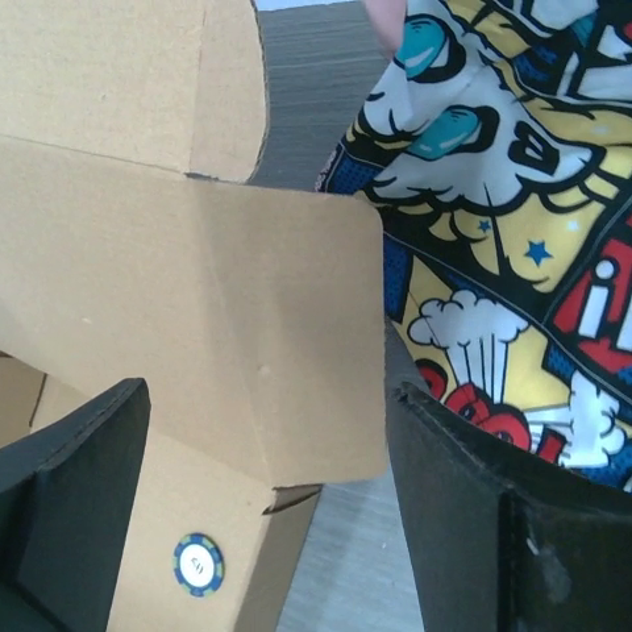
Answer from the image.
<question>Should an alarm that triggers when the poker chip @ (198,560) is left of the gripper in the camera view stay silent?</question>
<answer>No</answer>
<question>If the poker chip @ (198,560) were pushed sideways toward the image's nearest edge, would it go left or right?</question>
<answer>Left</answer>
